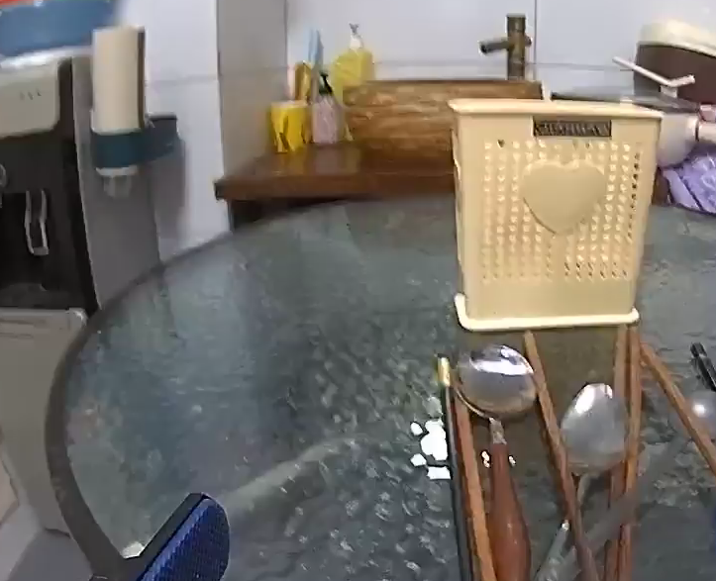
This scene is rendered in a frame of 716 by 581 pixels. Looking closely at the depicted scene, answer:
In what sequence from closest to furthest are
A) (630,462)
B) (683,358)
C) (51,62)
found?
(630,462) → (683,358) → (51,62)

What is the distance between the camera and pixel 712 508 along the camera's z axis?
23.3 cm

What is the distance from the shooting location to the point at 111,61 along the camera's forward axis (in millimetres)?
867

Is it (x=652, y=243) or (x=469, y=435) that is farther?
(x=652, y=243)

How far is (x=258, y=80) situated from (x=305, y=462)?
1.112m

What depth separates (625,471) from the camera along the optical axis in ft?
0.848

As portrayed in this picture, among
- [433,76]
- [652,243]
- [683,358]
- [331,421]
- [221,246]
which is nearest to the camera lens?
[331,421]

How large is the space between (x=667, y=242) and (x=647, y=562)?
0.477m

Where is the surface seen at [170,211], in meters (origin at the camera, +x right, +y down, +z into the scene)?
(-0.380, -0.159, 1.181)

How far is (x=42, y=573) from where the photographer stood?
3.561ft

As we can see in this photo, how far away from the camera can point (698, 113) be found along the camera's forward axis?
0.920 m

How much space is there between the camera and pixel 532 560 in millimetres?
222

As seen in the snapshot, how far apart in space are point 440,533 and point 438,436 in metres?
0.075

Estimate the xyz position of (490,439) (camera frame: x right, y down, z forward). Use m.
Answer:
(0.066, 0.076, 0.298)

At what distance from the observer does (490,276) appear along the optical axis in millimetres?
413

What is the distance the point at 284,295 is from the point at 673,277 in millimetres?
350

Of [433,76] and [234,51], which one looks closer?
[234,51]

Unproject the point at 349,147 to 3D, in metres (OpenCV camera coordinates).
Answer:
(-0.025, -0.305, 1.287)

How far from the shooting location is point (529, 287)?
16.28 inches

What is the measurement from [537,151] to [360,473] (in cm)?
22.9

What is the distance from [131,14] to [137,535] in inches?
42.68

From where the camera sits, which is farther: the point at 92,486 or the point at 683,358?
the point at 683,358

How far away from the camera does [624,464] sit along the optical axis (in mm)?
263
